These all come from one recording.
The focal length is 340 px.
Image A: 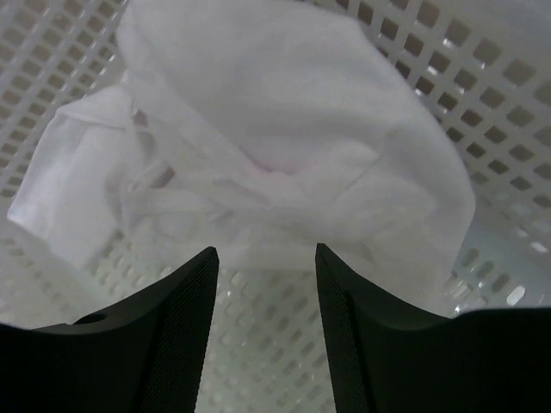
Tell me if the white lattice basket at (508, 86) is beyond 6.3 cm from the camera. yes
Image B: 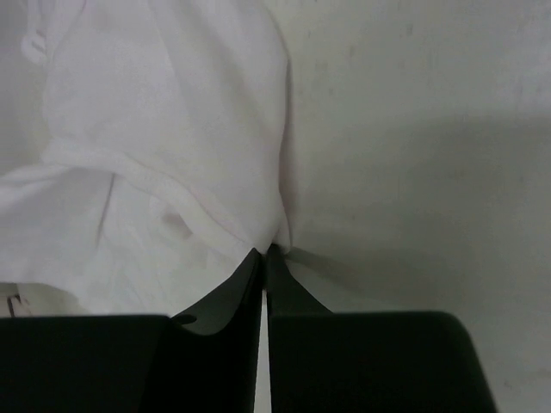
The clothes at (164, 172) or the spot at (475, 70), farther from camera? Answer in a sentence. The clothes at (164, 172) are further away.
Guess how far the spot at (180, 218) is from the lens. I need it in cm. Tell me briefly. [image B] Somewhere near 18.2 cm.
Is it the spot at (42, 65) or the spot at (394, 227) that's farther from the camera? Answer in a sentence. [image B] The spot at (42, 65) is more distant.
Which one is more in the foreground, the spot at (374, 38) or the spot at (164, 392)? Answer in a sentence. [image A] The spot at (164, 392) is closer to the camera.
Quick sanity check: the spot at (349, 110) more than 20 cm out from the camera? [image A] no
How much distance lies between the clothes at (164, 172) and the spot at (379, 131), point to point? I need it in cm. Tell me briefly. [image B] Estimated: 11.9 cm.
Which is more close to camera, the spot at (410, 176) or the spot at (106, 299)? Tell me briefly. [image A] Should be the spot at (410, 176).
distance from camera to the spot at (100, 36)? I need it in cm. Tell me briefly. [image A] Close to 19.4 cm.
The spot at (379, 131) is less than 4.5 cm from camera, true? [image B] no
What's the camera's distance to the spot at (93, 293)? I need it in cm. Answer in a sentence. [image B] That's 27.3 cm.
